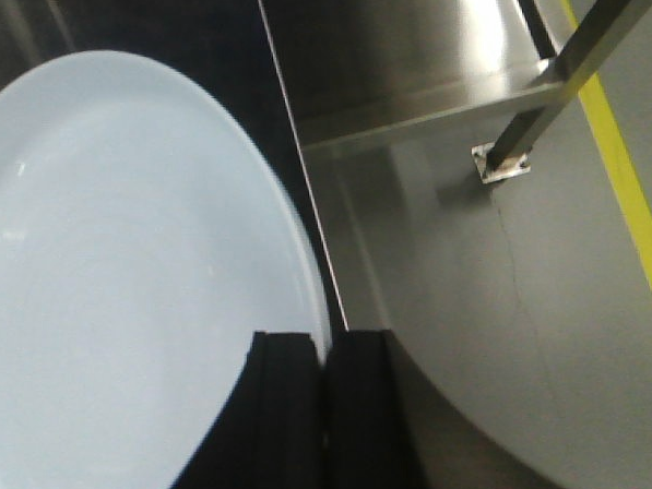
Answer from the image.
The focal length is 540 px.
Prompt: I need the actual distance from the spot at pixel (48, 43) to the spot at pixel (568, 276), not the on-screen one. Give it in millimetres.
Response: The distance of the spot at pixel (48, 43) from the spot at pixel (568, 276) is about 1013 mm.

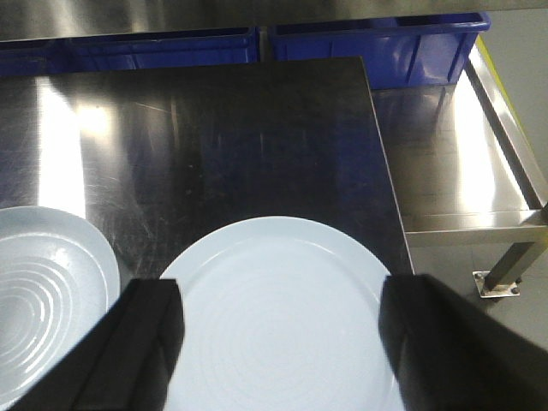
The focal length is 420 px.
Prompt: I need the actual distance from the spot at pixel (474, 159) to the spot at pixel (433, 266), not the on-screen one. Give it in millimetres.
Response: The distance of the spot at pixel (474, 159) from the spot at pixel (433, 266) is about 354 mm.

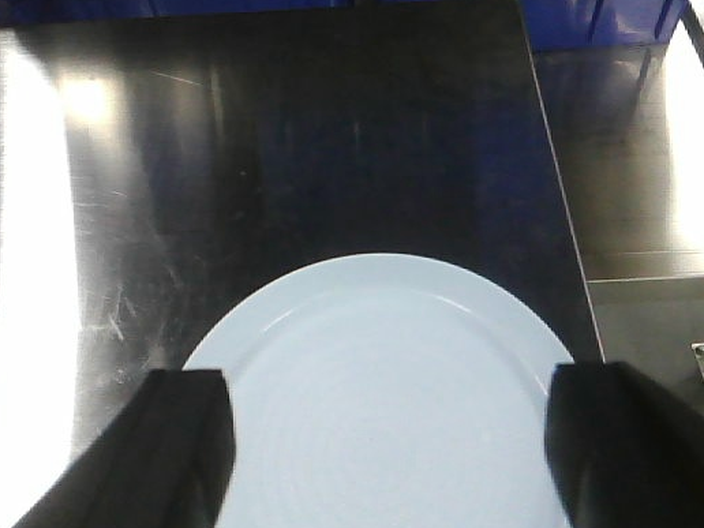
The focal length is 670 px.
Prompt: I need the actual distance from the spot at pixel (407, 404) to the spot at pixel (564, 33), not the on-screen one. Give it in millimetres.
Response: The distance of the spot at pixel (407, 404) from the spot at pixel (564, 33) is about 890 mm.

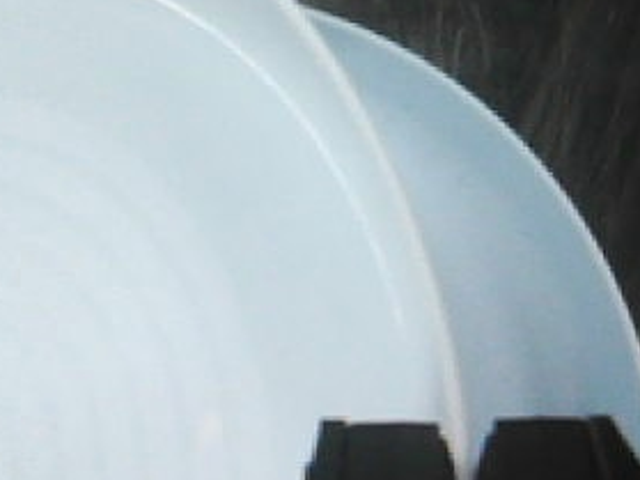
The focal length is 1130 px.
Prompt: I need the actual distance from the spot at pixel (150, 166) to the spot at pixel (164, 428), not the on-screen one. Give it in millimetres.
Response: The distance of the spot at pixel (150, 166) from the spot at pixel (164, 428) is about 35 mm.

